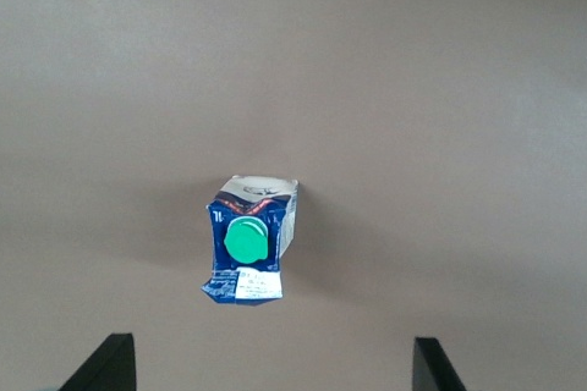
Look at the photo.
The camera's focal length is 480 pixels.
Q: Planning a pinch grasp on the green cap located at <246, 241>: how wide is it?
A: 3 cm
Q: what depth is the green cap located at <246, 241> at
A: 33 cm
